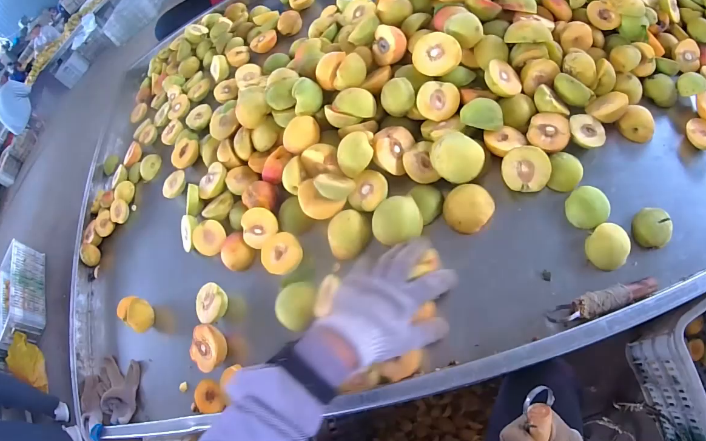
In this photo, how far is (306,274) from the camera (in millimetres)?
532

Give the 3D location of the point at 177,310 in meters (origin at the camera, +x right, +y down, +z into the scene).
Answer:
(-0.330, 0.154, 0.616)

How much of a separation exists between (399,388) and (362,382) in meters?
0.06

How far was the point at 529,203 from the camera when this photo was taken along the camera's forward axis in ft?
1.47

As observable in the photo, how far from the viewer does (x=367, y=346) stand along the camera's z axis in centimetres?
33.9

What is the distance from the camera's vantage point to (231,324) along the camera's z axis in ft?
1.84

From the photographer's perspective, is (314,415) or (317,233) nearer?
(314,415)

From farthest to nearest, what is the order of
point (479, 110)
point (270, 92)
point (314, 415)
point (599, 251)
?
point (270, 92) > point (479, 110) > point (599, 251) > point (314, 415)

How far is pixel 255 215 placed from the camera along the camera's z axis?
550 mm

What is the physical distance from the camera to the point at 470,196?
17.29 inches

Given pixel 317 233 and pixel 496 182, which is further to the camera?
pixel 317 233

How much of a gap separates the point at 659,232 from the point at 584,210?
0.11m

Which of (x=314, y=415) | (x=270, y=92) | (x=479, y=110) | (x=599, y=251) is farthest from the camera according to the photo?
(x=270, y=92)

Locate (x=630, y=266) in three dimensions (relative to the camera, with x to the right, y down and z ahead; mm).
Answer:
(336, 53, 360)

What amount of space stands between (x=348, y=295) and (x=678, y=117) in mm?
577

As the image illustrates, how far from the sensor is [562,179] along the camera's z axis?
42.0 cm

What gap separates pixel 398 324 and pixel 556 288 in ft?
0.65

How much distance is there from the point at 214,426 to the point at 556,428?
0.29 meters

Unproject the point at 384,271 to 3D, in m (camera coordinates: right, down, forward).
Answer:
(0.035, 0.057, 0.415)

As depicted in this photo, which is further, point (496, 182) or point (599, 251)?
point (496, 182)

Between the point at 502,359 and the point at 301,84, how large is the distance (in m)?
0.46

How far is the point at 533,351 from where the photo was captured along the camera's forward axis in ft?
1.08

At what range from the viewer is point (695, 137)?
35.8 centimetres
